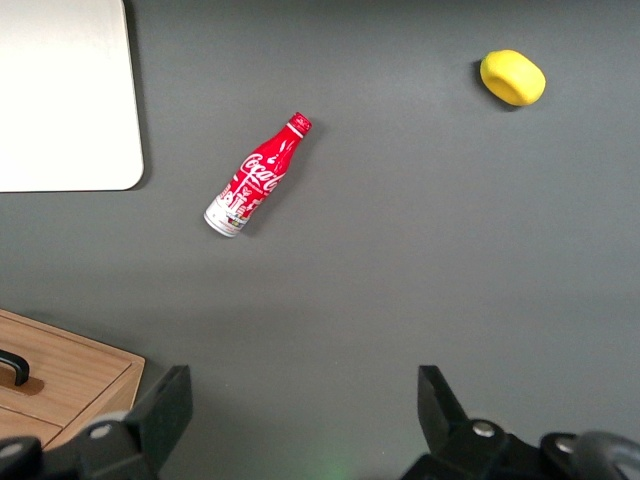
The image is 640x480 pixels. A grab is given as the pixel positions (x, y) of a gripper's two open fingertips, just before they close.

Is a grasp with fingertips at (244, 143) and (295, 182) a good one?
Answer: Yes

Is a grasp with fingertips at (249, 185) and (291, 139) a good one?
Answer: No

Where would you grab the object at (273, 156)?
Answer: [[241, 156], [282, 190]]

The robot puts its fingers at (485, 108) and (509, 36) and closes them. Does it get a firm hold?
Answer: Yes

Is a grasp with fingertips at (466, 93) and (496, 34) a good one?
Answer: No

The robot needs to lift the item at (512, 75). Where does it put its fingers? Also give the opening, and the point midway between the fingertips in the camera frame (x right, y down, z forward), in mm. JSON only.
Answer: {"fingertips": [[487, 105], [532, 53]], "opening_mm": 83, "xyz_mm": [238, -207, 492]}

